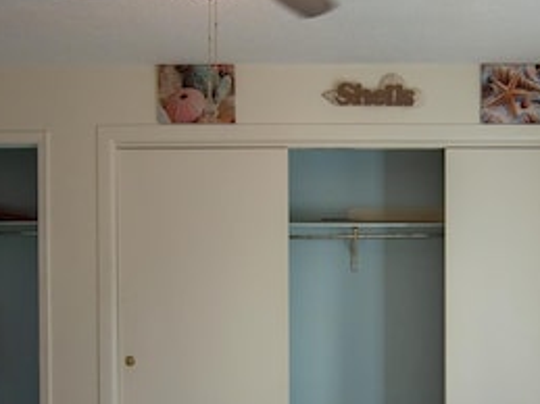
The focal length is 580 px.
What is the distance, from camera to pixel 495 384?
9.33 feet

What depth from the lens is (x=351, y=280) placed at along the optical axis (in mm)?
3587

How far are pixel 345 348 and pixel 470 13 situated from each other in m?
2.11

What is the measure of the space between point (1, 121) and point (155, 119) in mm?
817

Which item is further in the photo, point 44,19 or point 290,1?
point 44,19

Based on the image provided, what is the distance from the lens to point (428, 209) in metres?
3.56

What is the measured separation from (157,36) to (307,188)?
1330 mm

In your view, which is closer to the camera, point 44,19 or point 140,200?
point 44,19

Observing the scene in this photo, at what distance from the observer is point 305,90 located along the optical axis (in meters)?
3.14

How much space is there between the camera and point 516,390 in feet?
9.26

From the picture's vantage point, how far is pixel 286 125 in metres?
3.13

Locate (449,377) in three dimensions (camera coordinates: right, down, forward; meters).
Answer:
(0.96, 0.94, 2.89)

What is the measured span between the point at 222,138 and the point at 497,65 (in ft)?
4.91

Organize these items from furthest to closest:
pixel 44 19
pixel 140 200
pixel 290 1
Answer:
pixel 140 200 → pixel 44 19 → pixel 290 1

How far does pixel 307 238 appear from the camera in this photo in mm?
3646

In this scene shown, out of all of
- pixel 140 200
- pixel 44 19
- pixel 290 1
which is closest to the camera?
pixel 290 1

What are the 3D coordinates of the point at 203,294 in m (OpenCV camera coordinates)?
(-0.34, 0.51, 3.16)

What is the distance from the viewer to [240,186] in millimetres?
3175

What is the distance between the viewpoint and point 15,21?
2743mm

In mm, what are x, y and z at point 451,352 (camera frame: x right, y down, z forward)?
(978, 811, 2908)

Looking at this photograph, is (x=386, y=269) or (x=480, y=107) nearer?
(x=480, y=107)

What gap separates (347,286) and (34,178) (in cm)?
212

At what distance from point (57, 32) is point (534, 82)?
7.58 ft
